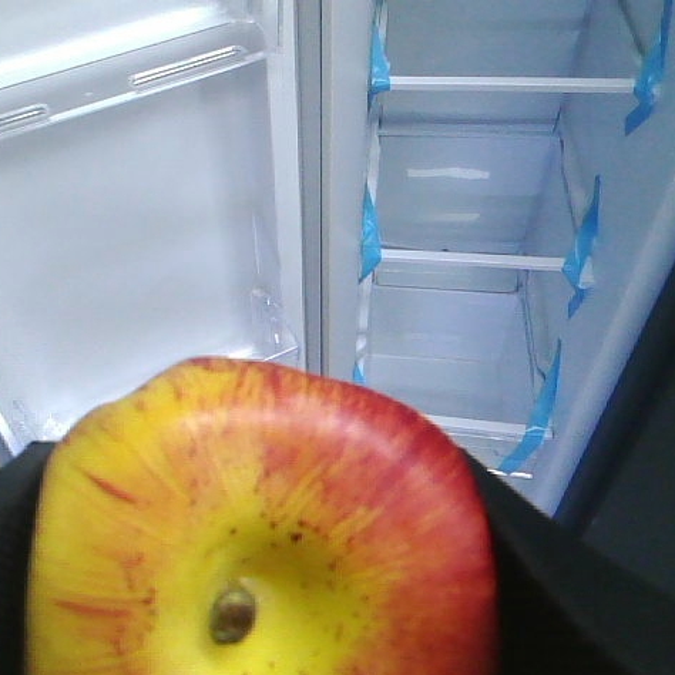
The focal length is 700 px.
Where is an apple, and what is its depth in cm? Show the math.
Position in the image: (254, 520)
Edges: (36, 521), (486, 521)
Size in the image = 486 − 36 = 450 px
True size ≈ 5.8 cm
Distance = focal length × true size / size in the image = 700 × 5.8 / 450 = 9.0 cm
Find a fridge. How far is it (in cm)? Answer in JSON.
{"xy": [427, 202], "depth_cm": 128.9}
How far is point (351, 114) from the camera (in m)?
0.73
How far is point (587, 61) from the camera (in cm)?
100.8
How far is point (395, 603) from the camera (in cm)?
8.6
